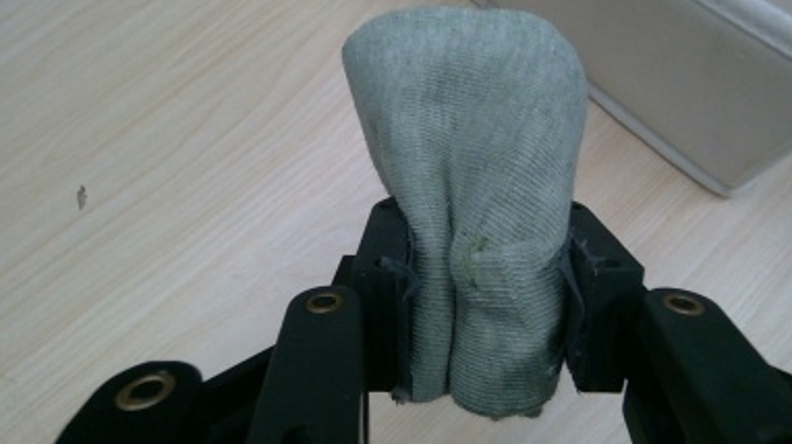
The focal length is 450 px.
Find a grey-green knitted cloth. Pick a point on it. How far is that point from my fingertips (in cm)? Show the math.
Where the fingertips would meet: pixel (476, 239), depth ≈ 11.4 cm
Grey-green knitted cloth: pixel (465, 75), depth ≈ 8.7 cm
Forward = object depth − fingertip depth = 8.7 − 11.4 = -2.7 cm
Right of the fingertips ≈ -0.4 cm
Down from the fingertips ≈ -3.3 cm
Straight-line distance = √(forward² + right² + down²) = √((-2.7)² + (-0.4)² + (-3.3)²) = 4.3 cm
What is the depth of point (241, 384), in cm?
6.6
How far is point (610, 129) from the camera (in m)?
0.263
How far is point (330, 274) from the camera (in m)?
0.246
